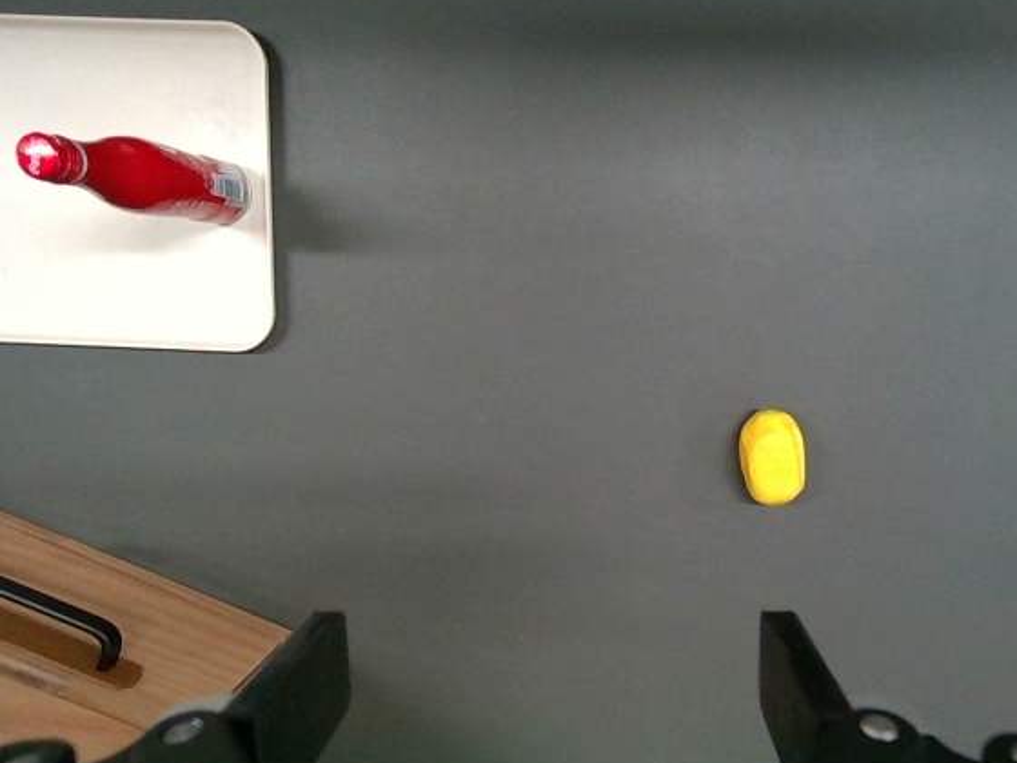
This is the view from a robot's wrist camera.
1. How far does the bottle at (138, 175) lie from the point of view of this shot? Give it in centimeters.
Approximately 45.7 cm.
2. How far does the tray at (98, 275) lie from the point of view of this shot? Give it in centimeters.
Approximately 59.9 cm.
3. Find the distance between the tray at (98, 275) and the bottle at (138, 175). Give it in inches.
I get 7.7 in.
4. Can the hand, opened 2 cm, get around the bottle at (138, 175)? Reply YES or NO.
NO.
